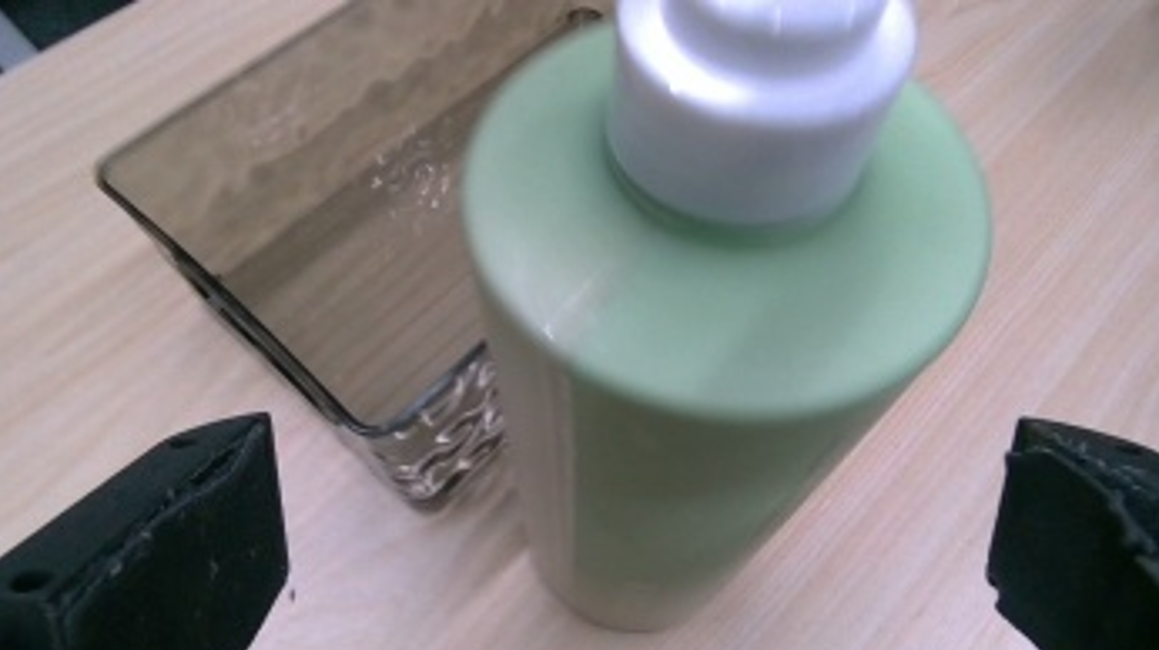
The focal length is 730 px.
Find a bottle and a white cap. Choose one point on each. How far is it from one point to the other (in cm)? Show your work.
Bottle: at (725, 185), depth ≈ 9.0 cm
White cap: at (758, 85), depth ≈ 7.9 cm
Offset in the image plane ≈ 0.8 cm
Depth offset = 9.0 - 7.9 = 1.1 cm
Distance = √(offset in the image plane² + depth offset²) = √(0.8² + 1.1²) = 1.4 cm
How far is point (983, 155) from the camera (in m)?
0.350
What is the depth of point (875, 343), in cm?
9.8
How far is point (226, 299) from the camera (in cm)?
23.5
